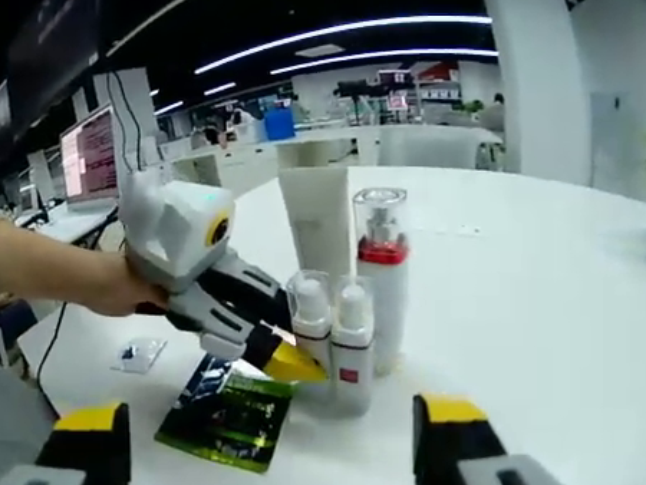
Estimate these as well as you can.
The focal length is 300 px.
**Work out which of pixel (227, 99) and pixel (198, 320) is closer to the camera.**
Pixel (198, 320).

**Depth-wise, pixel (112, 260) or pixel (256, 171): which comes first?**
Pixel (112, 260).

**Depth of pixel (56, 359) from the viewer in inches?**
11.4 inches.

